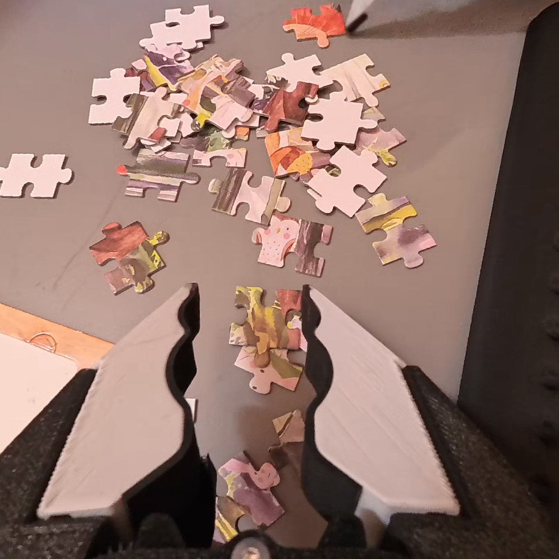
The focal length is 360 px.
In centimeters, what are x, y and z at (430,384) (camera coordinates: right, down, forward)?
(3.6, 2.6, 8.8)

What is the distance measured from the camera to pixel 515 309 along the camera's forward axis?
0.551ft

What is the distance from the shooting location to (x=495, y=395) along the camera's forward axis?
0.153 metres

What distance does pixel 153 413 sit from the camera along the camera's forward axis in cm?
7.4

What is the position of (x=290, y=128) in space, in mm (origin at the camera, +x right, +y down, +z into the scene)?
(4, -88, 236)

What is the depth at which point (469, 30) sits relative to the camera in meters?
0.272

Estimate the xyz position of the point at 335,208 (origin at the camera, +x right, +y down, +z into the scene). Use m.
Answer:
(0.029, -0.037, 0.212)

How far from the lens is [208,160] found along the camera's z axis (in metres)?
0.225

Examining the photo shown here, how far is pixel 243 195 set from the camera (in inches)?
8.46

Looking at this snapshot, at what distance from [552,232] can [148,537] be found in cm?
20.6

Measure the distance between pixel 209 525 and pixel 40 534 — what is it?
111 mm

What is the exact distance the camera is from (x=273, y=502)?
14.6 cm

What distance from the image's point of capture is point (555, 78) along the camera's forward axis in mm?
227

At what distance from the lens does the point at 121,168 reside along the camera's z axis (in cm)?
22.3

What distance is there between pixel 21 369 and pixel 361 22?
291 millimetres
